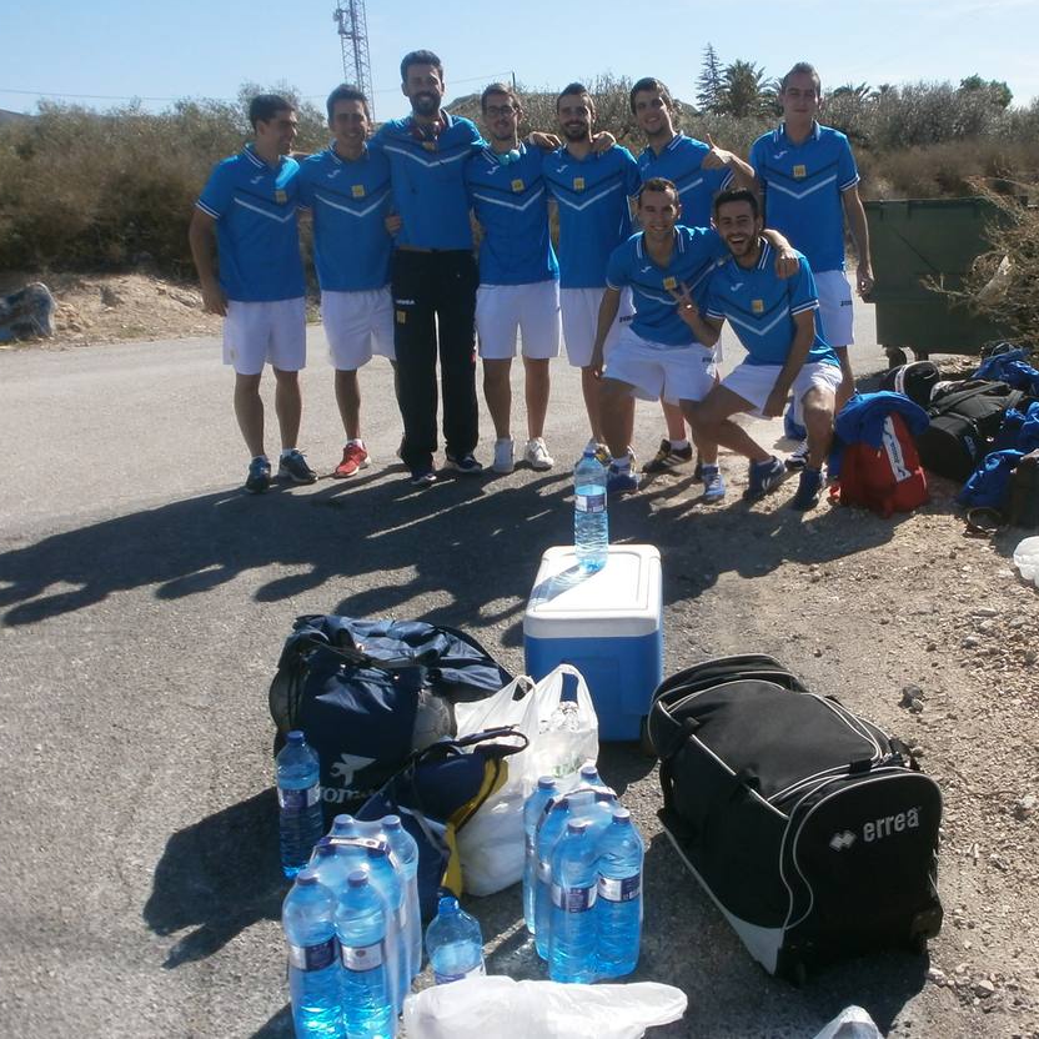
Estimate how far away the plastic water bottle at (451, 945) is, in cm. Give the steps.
Endpoints: (452, 895), (452, 982)
True size ≈ 22.5 cm
Apparent size = 982 - 895 = 87 px
Focal length ≈ 1170 px
Distance from the camera = focal length × true size / apparent size = 1170 × 22.5 / 87 = 302.6 cm
